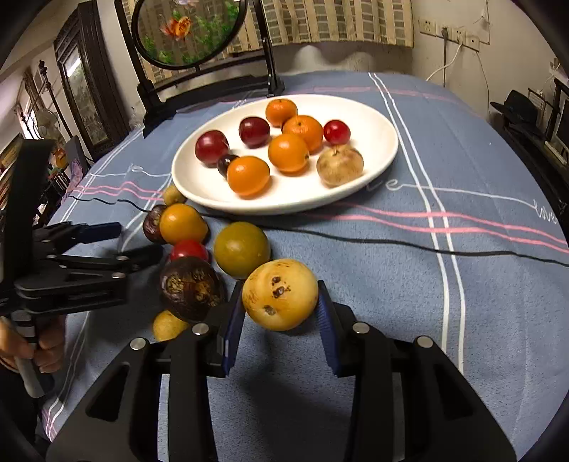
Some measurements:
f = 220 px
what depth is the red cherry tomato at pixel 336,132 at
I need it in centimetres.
21.2cm.
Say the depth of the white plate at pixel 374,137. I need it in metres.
0.214m.
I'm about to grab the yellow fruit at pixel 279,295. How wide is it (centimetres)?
3.8cm.
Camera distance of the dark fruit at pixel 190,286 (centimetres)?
11.9cm.
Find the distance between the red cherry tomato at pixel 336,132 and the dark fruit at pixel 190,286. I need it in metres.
0.201m.
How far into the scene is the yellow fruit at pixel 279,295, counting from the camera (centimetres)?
9.7cm.
